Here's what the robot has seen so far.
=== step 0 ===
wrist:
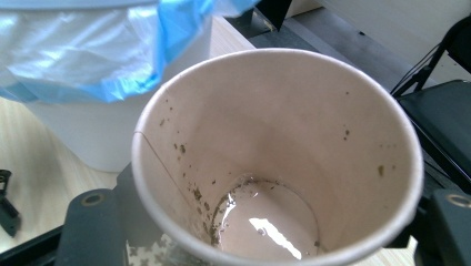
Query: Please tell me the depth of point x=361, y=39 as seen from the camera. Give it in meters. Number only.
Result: 1.8
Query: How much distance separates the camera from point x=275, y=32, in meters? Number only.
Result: 1.7
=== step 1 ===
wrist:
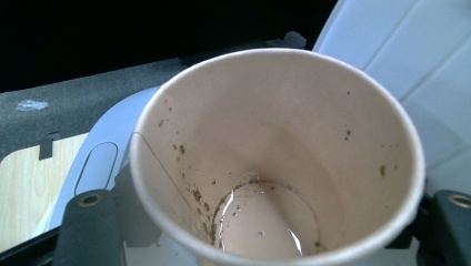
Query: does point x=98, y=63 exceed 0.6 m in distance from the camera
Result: Yep.
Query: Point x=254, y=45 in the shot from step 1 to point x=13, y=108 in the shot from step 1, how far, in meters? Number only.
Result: 1.5
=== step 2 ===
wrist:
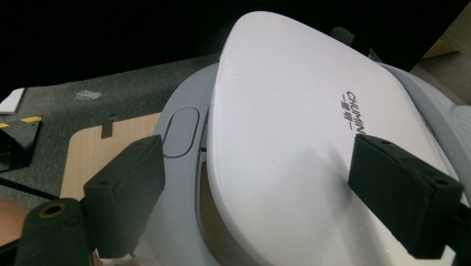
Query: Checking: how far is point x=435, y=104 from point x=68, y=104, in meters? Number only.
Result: 1.8
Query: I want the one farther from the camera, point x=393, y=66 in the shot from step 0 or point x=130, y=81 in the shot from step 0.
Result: point x=393, y=66 in the shot from step 0
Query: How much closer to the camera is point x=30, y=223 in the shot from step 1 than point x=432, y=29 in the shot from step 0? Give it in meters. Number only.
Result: 0.8
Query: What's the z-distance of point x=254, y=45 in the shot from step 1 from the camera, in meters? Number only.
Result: 1.6
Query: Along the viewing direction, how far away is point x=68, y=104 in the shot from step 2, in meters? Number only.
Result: 1.5
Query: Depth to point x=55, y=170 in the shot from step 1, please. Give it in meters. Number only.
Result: 0.4
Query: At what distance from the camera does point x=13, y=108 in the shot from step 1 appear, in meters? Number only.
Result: 1.4
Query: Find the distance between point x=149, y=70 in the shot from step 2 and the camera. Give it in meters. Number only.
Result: 1.6
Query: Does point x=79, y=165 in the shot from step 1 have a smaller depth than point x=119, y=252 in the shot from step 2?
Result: Nope.
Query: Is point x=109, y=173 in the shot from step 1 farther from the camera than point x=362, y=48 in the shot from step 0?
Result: Nope.
